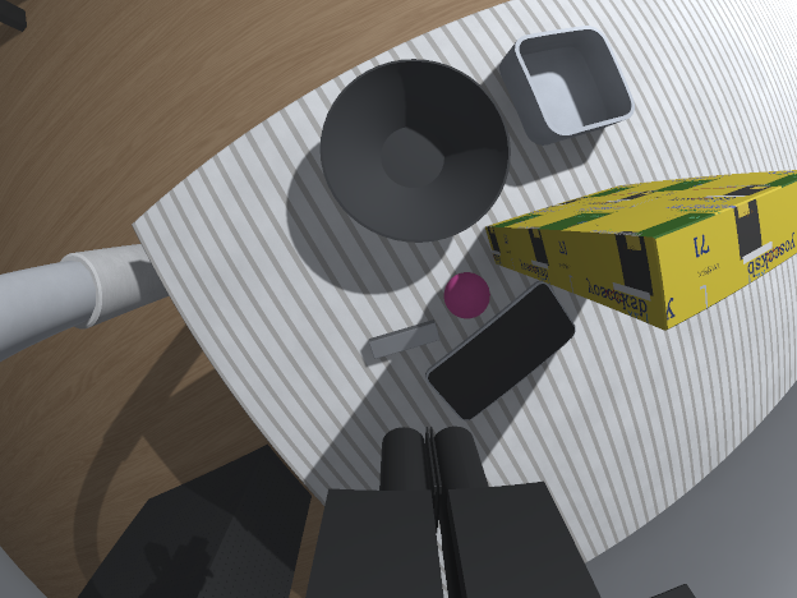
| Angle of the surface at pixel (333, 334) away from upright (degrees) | 90 |
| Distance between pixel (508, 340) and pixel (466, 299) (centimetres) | 8.0 |
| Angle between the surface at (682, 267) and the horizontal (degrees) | 0 |
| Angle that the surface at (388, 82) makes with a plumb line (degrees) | 42 |
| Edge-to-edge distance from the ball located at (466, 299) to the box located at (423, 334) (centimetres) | 1.9 |
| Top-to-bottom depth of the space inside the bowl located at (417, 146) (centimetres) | 4.9 |
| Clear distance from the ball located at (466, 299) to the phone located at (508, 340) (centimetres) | 2.2 |
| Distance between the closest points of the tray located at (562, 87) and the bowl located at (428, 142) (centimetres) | 3.8 |
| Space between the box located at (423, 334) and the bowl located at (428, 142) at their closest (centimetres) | 8.8 |
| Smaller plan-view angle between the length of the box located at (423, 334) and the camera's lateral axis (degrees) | 16 |
